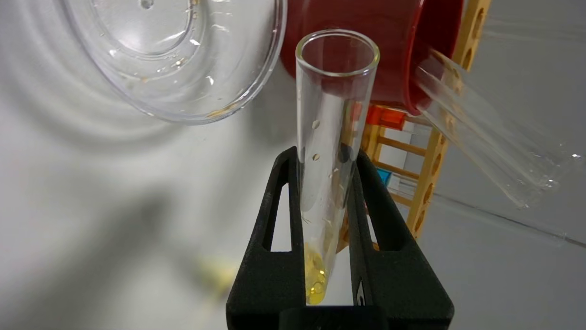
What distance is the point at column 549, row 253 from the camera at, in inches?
16 in
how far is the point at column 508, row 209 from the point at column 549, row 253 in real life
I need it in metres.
0.07 m
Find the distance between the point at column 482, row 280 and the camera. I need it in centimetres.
46 cm
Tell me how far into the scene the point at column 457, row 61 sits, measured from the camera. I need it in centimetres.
24 cm
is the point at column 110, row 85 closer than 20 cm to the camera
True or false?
True
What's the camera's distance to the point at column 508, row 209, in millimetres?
426 mm
